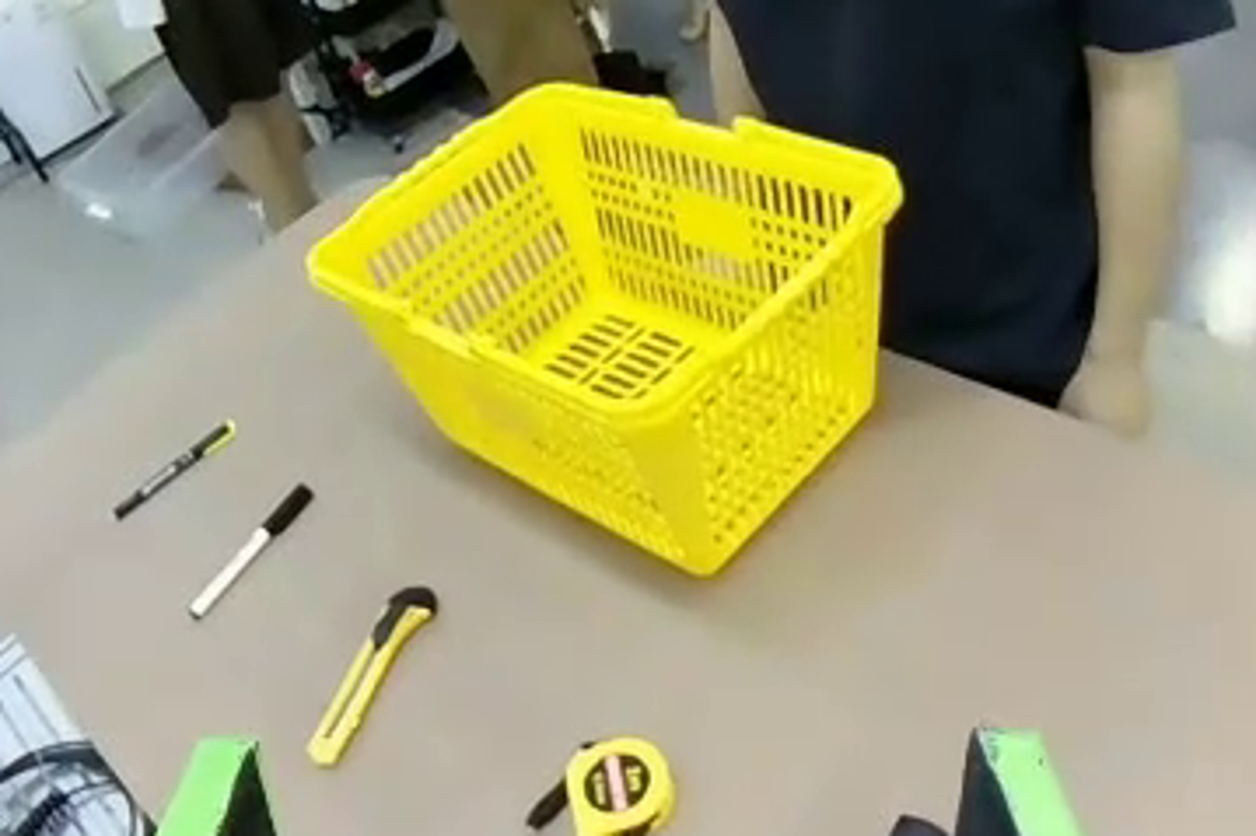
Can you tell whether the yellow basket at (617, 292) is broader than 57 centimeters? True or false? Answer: False.
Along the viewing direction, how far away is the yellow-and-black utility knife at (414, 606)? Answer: Roughly 84.7 centimeters.
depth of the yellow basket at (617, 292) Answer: Roughly 103.6 centimeters.
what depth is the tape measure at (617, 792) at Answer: Roughly 68.1 centimeters.
